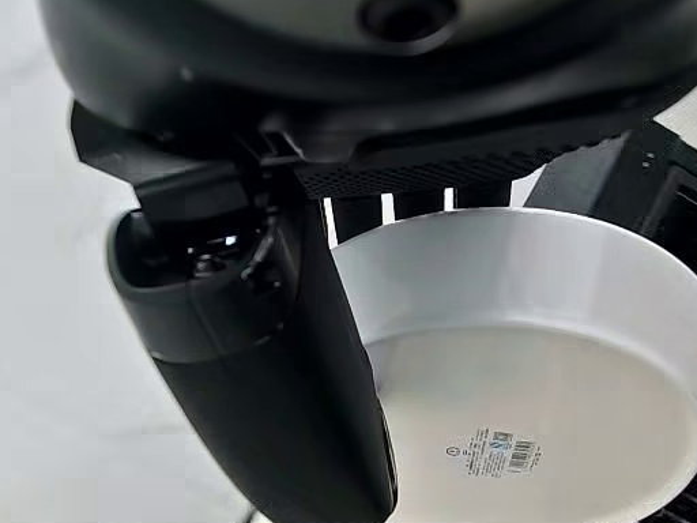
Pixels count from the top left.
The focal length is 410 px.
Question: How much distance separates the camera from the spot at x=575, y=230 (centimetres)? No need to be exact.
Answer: 11 cm.

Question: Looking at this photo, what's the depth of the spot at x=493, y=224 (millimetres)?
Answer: 115 mm.

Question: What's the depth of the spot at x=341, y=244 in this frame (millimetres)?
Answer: 132 mm.

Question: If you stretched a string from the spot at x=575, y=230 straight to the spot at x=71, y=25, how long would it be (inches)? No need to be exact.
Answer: 5 in.

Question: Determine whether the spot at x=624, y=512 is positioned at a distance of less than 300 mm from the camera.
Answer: Yep.

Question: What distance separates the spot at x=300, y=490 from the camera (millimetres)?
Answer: 74 mm.

